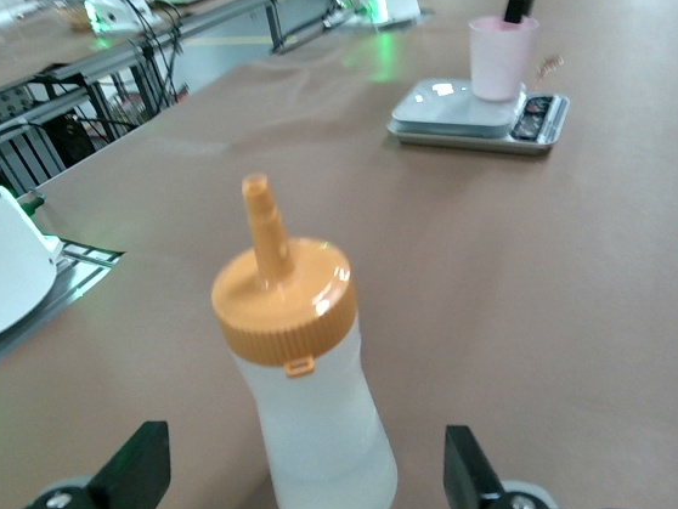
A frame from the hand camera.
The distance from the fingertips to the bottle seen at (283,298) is 1.9 inches.
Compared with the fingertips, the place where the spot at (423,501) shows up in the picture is lower.
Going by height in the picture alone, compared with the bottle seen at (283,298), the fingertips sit lower.
